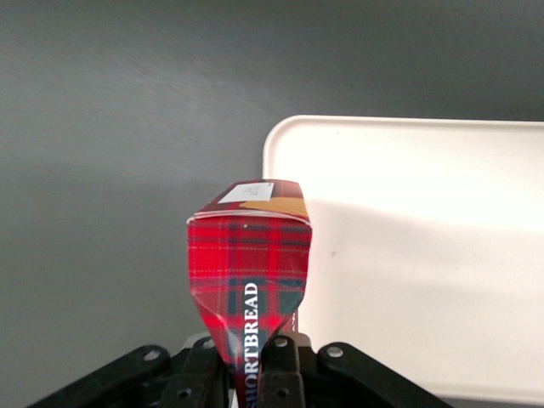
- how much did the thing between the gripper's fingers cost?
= can't tell its price from the photo.
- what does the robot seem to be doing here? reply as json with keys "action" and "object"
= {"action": "holding in the gripper, maybe to move to or from the tray", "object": "red plaid shortbread box"}
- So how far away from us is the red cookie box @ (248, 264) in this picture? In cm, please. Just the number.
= 11
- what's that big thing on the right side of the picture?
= a white tray
